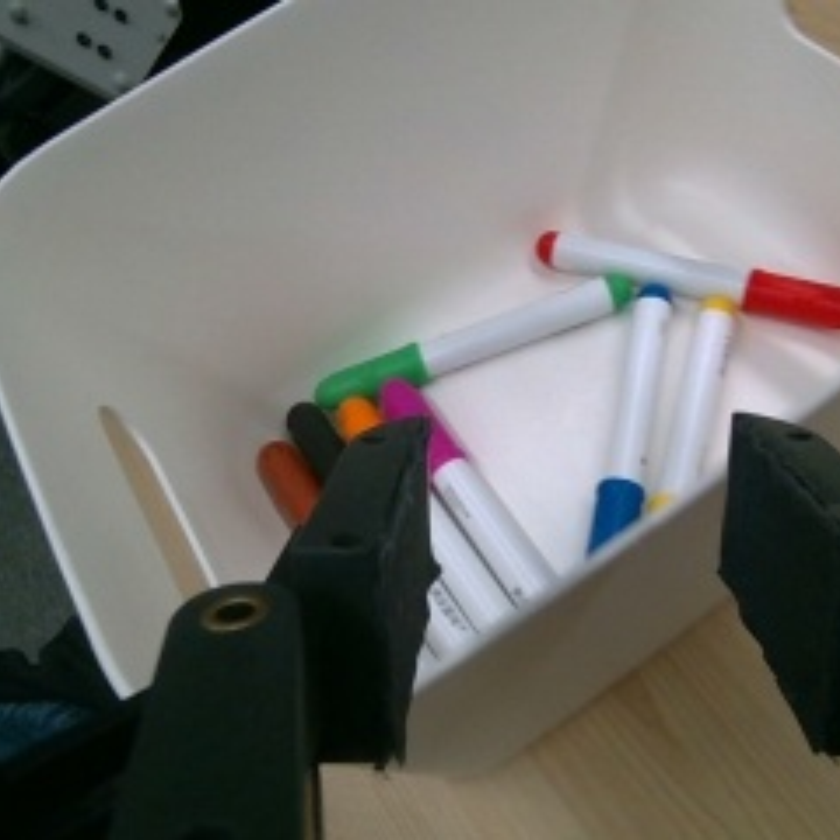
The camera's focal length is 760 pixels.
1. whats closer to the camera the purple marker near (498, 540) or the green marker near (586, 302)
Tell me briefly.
The purple marker, by the look of it.
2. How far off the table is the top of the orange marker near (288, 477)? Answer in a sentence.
Its top is 0.024 meters up.
